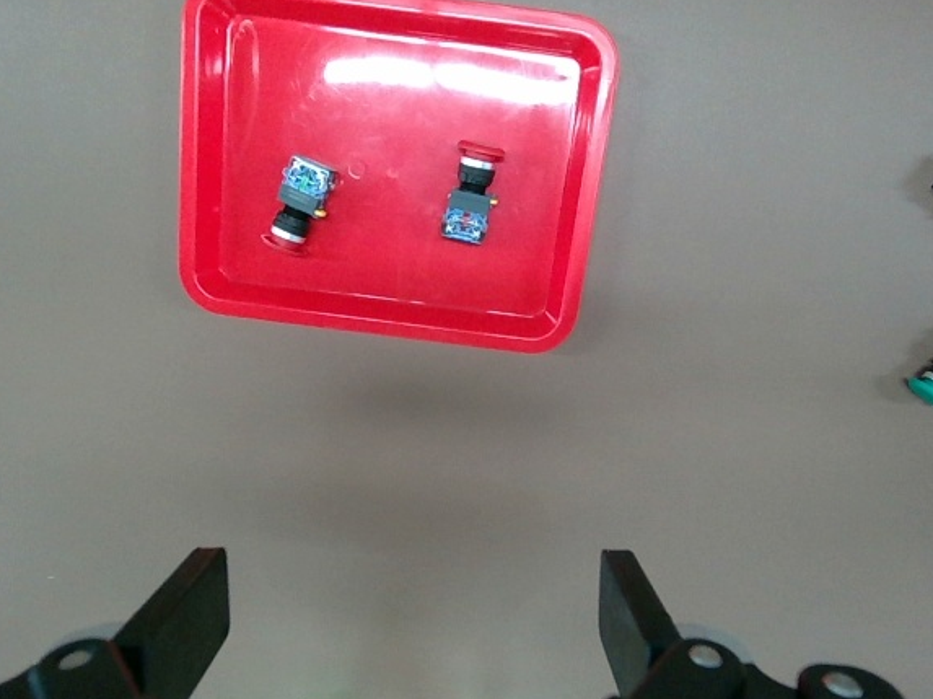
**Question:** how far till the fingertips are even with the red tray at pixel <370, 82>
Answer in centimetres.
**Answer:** Estimated 36.6 cm.

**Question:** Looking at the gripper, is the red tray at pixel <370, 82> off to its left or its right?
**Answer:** From what I can see, left.

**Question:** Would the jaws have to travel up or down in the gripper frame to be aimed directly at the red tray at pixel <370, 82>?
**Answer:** Shift up.

